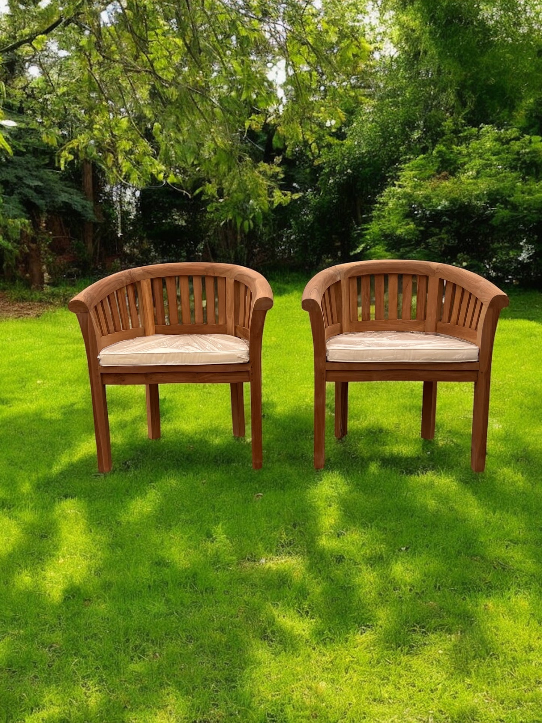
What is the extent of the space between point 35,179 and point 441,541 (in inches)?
330

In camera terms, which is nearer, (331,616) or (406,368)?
(331,616)

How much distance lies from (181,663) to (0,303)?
8057mm

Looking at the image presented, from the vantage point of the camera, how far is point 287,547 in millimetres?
2705

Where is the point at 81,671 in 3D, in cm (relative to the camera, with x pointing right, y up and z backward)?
(-57, -94, -201)

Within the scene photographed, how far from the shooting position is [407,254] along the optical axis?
28.8 feet

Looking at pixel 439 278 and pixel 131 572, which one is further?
pixel 439 278

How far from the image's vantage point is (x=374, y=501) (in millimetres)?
3076

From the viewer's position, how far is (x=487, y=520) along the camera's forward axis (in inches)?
114

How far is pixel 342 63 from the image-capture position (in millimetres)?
3809

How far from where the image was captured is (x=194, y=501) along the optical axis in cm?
312

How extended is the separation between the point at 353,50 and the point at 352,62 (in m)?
0.15

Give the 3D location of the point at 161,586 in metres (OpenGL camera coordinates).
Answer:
(-0.40, -0.83, -2.44)

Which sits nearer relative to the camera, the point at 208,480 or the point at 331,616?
the point at 331,616

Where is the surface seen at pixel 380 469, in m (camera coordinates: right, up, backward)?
(0.57, -0.56, -3.43)

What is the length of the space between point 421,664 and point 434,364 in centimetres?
152

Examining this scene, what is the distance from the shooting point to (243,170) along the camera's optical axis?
3.94 m

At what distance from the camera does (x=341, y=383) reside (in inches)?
149

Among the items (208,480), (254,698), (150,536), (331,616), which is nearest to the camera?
(254,698)

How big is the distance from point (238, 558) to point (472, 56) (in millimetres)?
8894

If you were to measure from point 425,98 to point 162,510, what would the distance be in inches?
364

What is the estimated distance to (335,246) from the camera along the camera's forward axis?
1162cm

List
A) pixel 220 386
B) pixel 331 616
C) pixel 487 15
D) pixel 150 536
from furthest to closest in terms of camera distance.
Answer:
pixel 487 15
pixel 220 386
pixel 150 536
pixel 331 616
